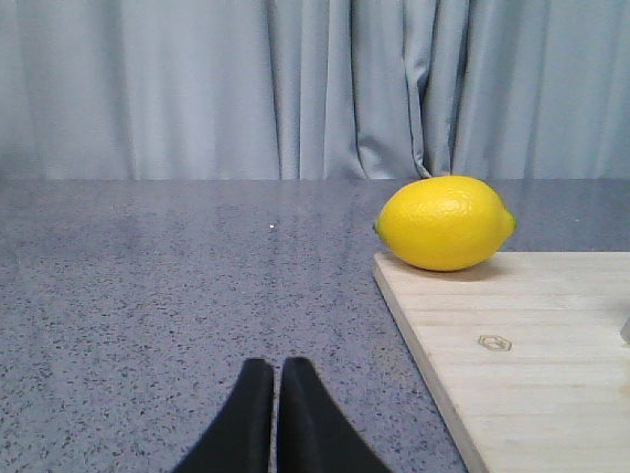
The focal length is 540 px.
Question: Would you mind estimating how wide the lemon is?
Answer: 7.3 cm

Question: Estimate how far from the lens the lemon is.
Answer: 35.7 cm

